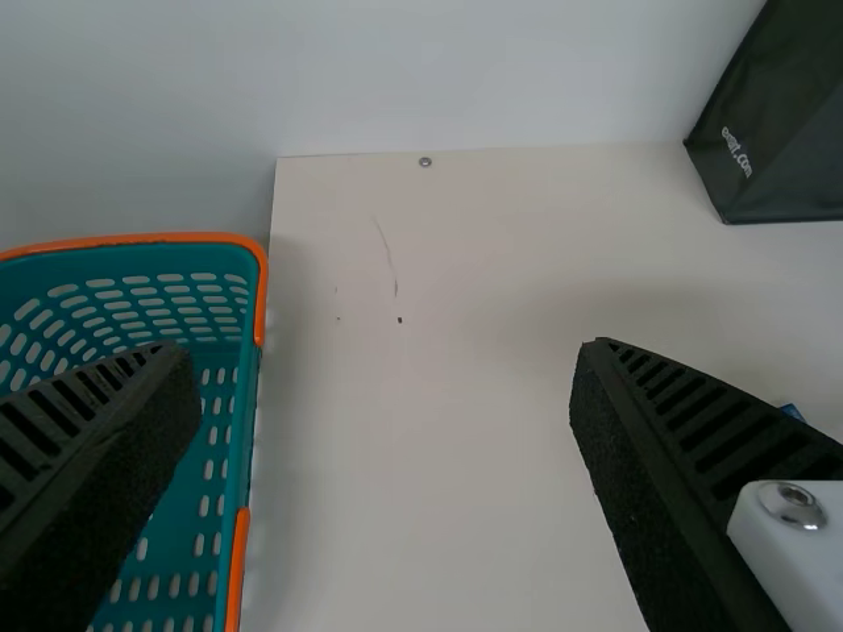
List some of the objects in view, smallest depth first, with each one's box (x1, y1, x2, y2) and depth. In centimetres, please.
1. black fabric bag: [685, 0, 843, 224]; 49.4 cm
2. teal plastic basket: [0, 233, 266, 632]; 51.3 cm

